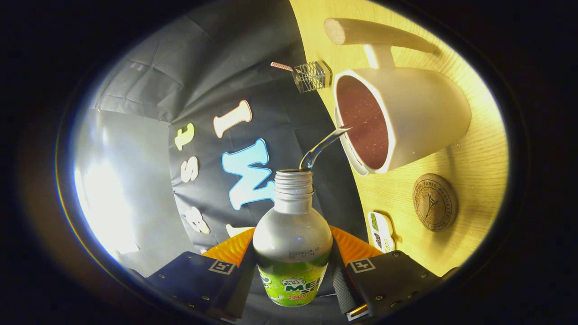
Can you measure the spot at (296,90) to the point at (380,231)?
0.777 m.
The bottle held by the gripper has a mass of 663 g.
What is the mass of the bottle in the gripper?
The bottle has a mass of 663 g.
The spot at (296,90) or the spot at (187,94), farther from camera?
The spot at (187,94).
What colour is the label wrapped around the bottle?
Mostly green
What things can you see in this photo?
A bottle held between gripper fingers, a pale mug-like container with a handle, a round brown disc, some colourful letters and a few small items on a table.
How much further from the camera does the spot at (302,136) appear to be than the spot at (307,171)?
0.542 m.
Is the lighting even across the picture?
No, there is a bright glare on the left side while the corners around the round view are black.
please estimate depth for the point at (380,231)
0.304 m.
